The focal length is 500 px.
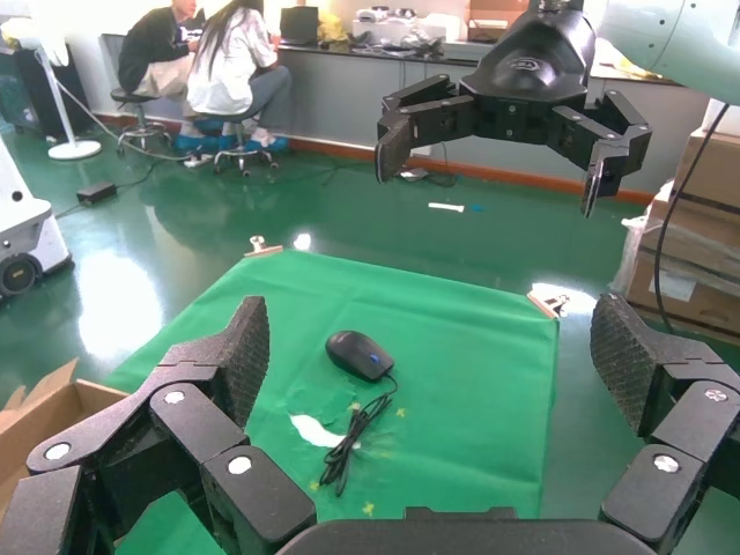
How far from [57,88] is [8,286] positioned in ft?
5.628

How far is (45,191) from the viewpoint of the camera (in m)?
2.992

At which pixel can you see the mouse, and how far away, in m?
(360, 355), 0.701 m

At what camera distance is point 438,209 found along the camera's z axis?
2671mm

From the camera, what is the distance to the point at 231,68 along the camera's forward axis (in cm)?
268.7

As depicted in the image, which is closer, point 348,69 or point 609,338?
point 609,338

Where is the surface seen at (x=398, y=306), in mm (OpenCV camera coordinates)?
(48, 49, 836)

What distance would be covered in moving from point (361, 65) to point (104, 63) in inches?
69.59

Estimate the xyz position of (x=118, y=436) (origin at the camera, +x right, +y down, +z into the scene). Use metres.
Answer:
(-0.049, 0.031, 0.100)

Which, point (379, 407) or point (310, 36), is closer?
point (379, 407)

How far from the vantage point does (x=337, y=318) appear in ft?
2.665

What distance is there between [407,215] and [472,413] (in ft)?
6.677

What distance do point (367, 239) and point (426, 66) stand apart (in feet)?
3.462

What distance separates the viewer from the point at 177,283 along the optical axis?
224.9cm

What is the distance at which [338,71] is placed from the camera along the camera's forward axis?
2.941 metres

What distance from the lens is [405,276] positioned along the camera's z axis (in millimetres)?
909

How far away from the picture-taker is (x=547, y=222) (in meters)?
2.619

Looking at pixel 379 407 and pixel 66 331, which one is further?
pixel 66 331
